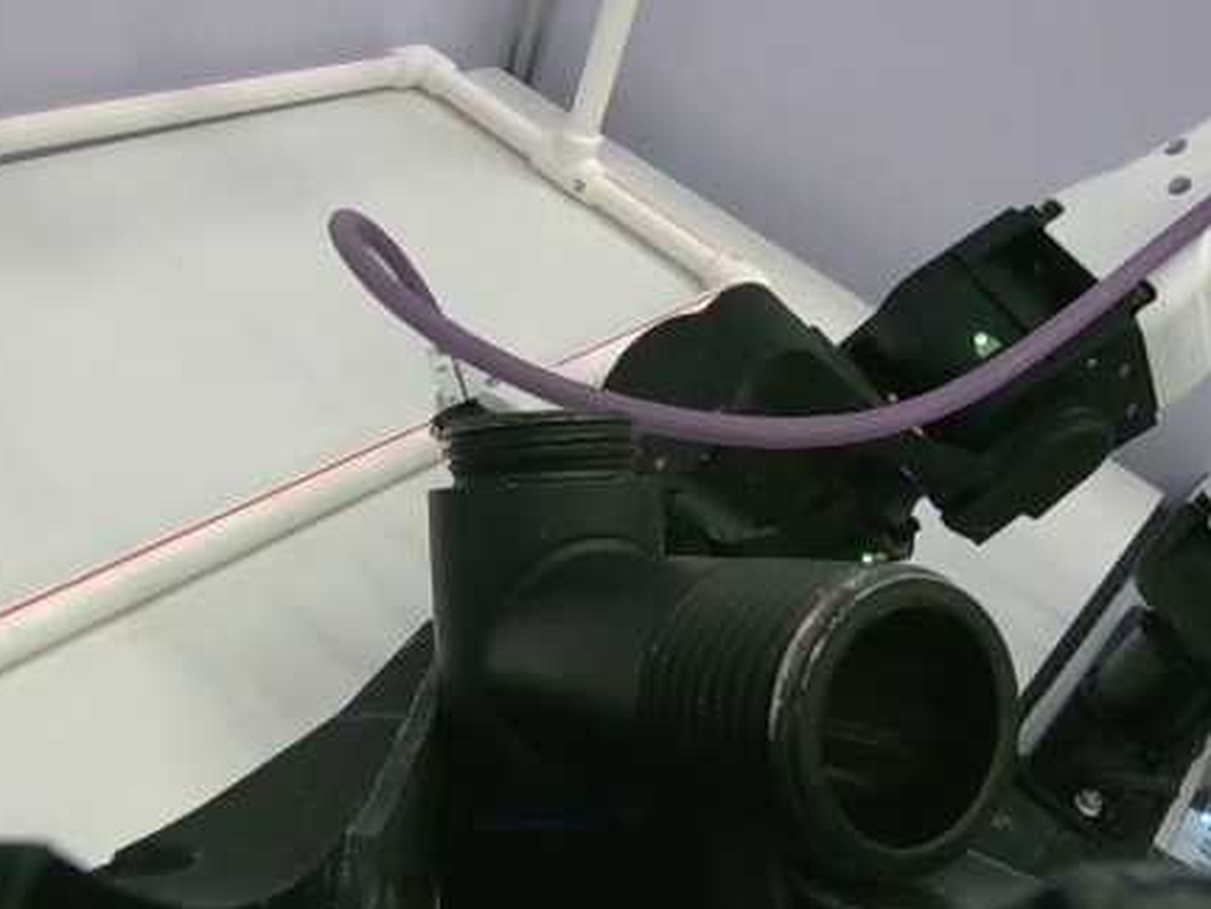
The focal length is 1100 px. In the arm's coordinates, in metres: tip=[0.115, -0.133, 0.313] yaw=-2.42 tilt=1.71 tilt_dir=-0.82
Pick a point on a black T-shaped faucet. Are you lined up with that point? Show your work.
Black T-shaped faucet: at (612, 685)
Going straight down, the gripper lands: below the picture
Error right in the picture ≈ -0.006 m
Error up in the picture ≈ -0.040 m, after correcting for the viewing angle (in raw pixels, the point is above the landing spot)
Picture right, in the arm's axes = (cos(yaw), sin(yaw)) = (cos(-2.42), sin(-2.42)) = (-0.751, -0.661)
Picture up, in the arm's axes = (-sin(yaw), cos(yaw)) = (0.661, -0.751)
Move = error right × picture right + error up × picture up = -0.006 × (-0.751, -0.661) + (-0.040) × (0.661, -0.751) = (-0.022, 0.034) m
Target = tip + move = (0.115, -0.133) + (-0.022, 0.034) = (0.093, -0.099) m
Distance to move = √((-0.022)² + 0.034²) = 0.040 m
Lined up (within 0.02 m)? 0.040 ≥ 0.02, so no
